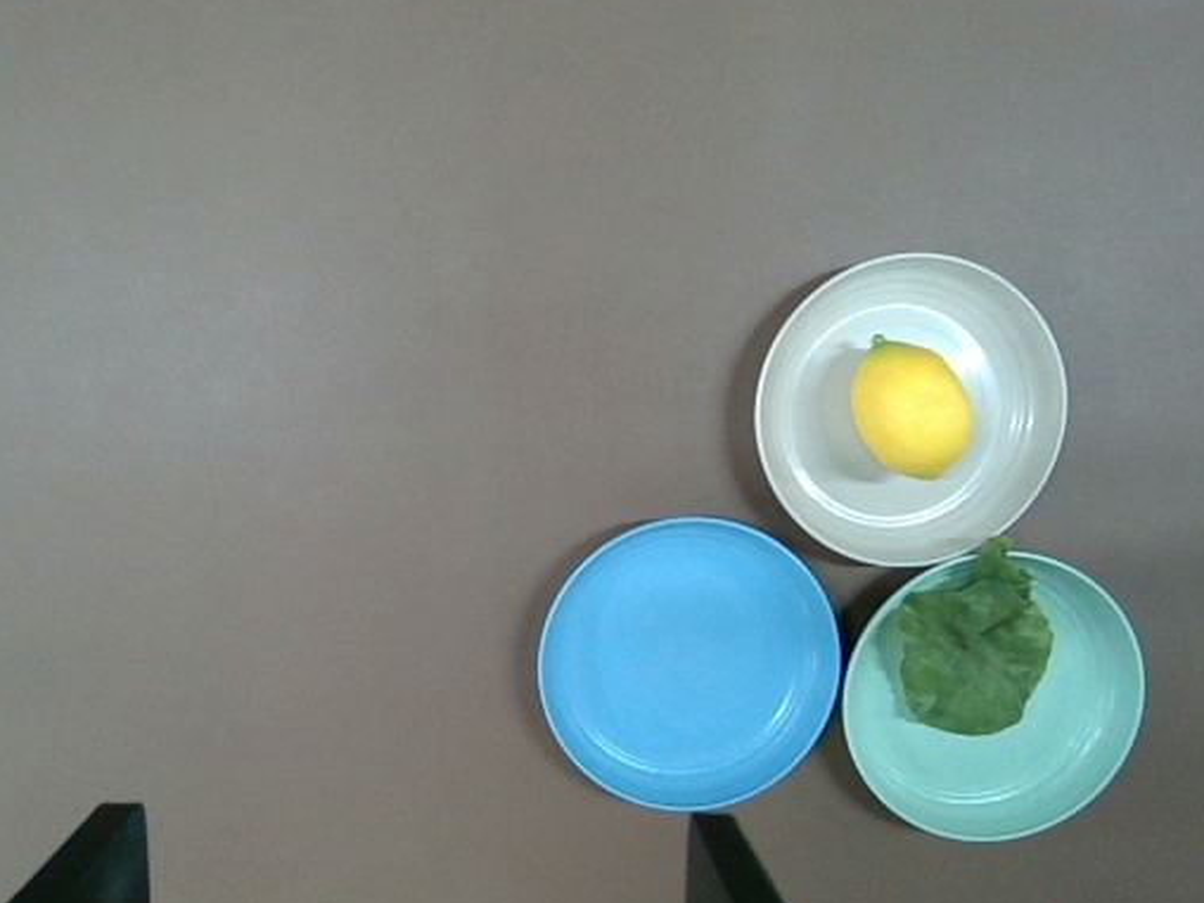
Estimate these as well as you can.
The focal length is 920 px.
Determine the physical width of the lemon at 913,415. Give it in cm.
approximately 7.1 cm

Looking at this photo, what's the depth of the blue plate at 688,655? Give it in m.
approximately 0.617 m

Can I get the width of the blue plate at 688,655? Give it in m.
approximately 0.195 m

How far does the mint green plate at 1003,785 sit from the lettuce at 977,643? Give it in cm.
approximately 10.2 cm

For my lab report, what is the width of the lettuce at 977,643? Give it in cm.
approximately 10.3 cm

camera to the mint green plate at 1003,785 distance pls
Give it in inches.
approximately 24.4 in

